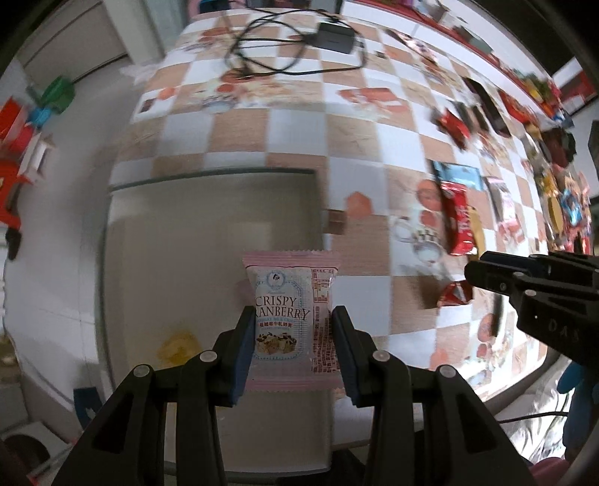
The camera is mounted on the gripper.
Comparing the yellow snack at (175, 345) and the pink Crispy Cranberry packet at (292, 318), the smaller distance from the camera belongs to the pink Crispy Cranberry packet.
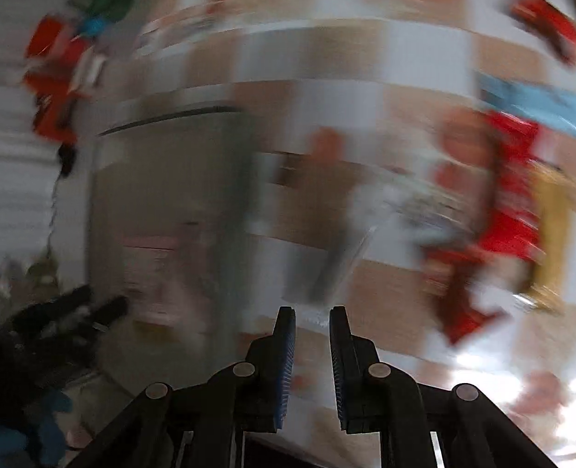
Comparing the tray at (162, 185) and the blue packet at (540, 105), the smaller distance from the camera belongs to the blue packet.
